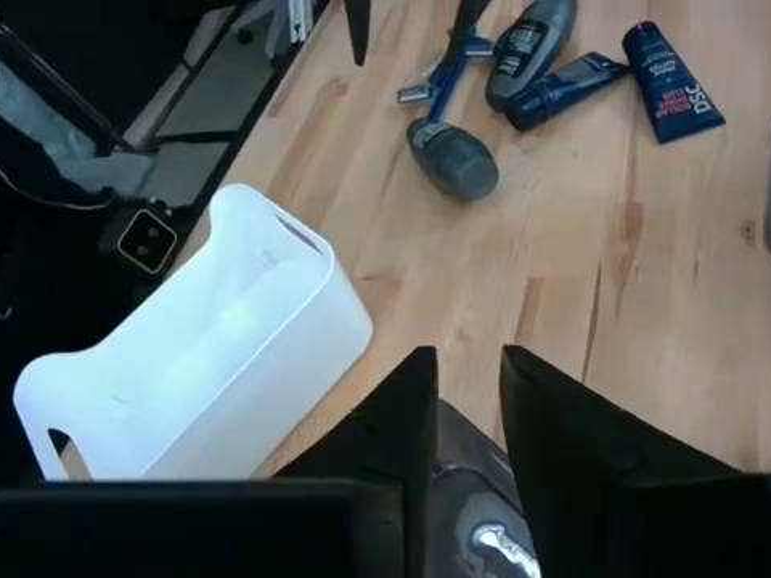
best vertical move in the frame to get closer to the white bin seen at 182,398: down
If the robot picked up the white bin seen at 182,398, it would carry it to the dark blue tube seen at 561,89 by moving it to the right in the frame.
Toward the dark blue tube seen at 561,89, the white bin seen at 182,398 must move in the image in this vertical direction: up.
